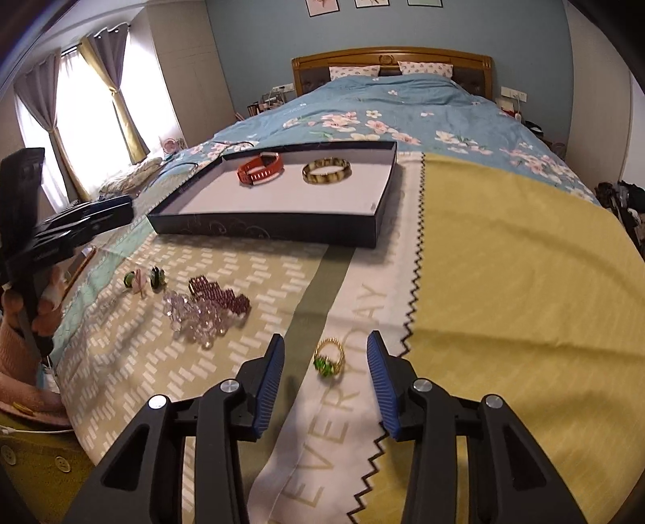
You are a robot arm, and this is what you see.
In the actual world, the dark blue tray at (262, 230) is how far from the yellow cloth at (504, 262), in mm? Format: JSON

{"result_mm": 207}

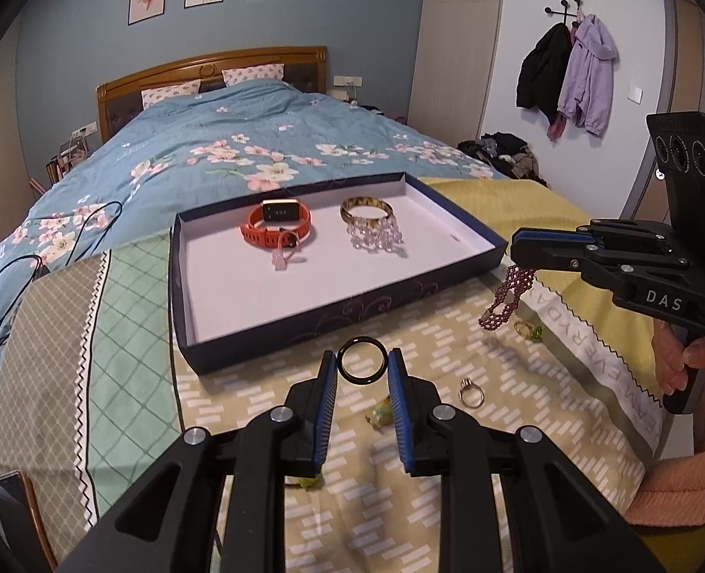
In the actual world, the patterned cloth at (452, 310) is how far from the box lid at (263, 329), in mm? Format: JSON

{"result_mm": 150}

